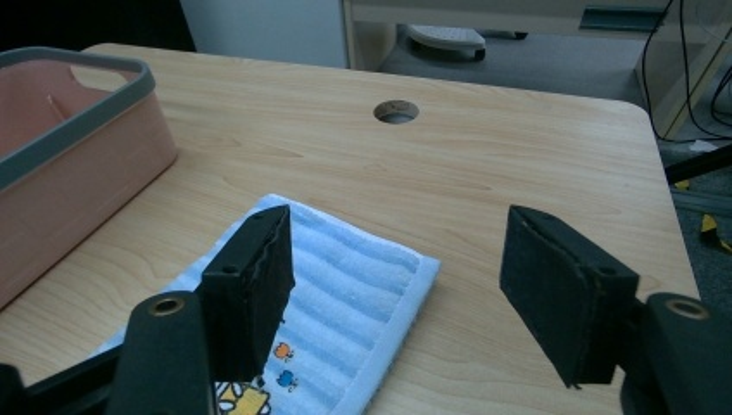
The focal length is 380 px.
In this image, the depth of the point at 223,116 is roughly 42.4 centimetres.
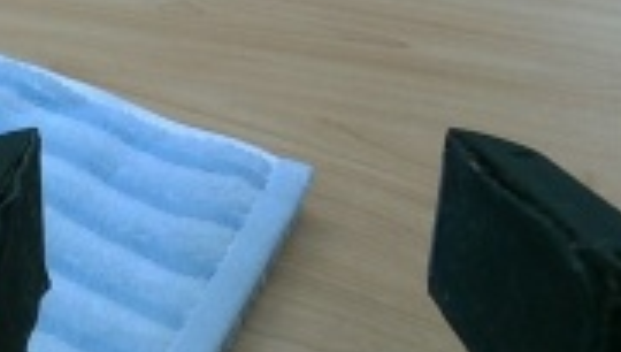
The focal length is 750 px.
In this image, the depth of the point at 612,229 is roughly 8.0 centimetres.
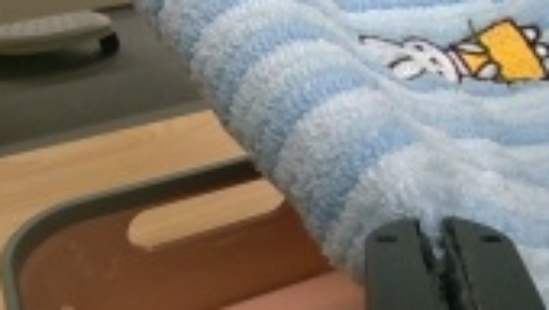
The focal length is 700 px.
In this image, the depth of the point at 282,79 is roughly 14.1 centimetres.
